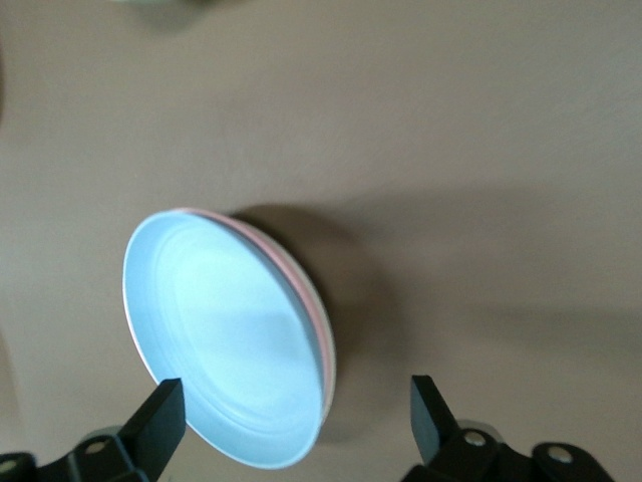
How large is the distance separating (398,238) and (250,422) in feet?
0.592

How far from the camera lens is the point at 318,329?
0.767 ft

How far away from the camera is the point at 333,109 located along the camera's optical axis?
0.819ft

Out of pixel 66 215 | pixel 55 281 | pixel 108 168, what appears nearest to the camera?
pixel 108 168

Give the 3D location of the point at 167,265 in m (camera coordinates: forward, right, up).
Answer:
(0.300, -0.121, -0.018)

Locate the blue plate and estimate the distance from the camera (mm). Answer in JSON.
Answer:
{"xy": [226, 351], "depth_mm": 300}

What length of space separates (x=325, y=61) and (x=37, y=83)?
312mm

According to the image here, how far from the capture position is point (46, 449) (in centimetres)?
49.9

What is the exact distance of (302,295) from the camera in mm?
232

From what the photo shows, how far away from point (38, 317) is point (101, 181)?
22.2 centimetres

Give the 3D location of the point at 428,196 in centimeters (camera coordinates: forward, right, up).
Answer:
(23.2, 6.3, 2.8)

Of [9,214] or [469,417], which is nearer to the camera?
[469,417]

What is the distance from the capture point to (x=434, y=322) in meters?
0.244

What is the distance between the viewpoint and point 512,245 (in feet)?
0.708

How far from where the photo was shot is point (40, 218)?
1.376ft

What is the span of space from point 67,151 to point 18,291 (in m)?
0.215

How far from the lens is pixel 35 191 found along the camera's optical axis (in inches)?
16.27

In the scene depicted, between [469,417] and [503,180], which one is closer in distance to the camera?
[503,180]
